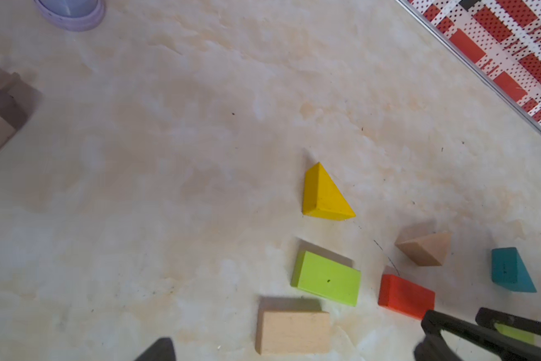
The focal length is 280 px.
Cutting the print down the middle and keeping only the right piece, would you still have most of the red block at column 405, row 298? Format: JSON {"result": "yes"}
Suppose someone rolled the red block at column 405, row 298 directly at the tan block at column 289, row 331. Would it head toward the right or left of the photo? Format: JSON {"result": "left"}
